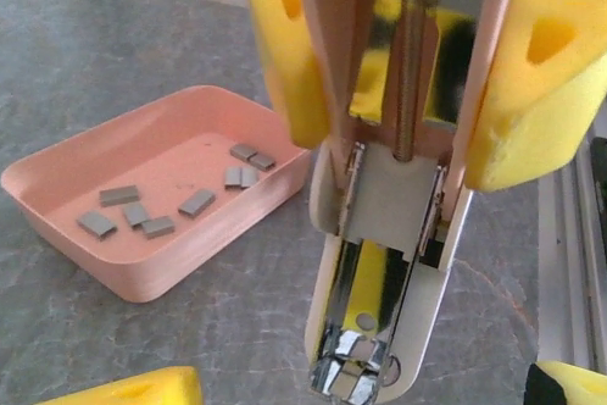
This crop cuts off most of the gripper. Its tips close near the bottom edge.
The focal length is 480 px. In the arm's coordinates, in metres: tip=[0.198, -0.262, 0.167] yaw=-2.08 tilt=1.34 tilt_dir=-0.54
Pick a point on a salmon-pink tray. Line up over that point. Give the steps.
Salmon-pink tray: pixel (165, 148)
Going straight down, the gripper lands at: (362, 388)
Gap right in the picture ≈ -0.149 m
Gap up in the picture ≈ 0.288 m
Picture right, in the arm's axes = (cos(yaw), sin(yaw)) = (cos(-2.08), sin(-2.08)) = (-0.487, -0.873)
Picture up, in the arm's axes = (-sin(yaw), cos(yaw)) = (0.873, -0.487)
Move = gap right × picture right + gap up × picture up = -0.149 × (-0.487, -0.873) + 0.288 × (0.873, -0.487) = (0.324, -0.010) m
Goal = tip + move = (0.198, -0.262) + (0.324, -0.010) = (0.522, -0.272) m
Distance to move = √(0.324² + (-0.010)²) = 0.324 m
Lined up to begin with (within 0.02 m)? 0.324 ≥ 0.02, so no
